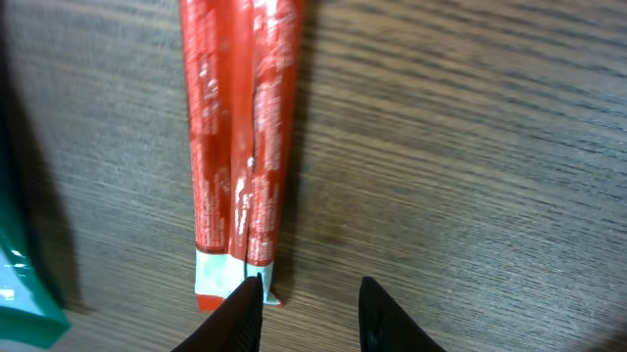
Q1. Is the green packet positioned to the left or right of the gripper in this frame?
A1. Left.

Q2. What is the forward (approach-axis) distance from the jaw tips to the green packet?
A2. Roughly 1.2 inches.

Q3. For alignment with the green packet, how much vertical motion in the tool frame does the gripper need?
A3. 2.0 inches down.

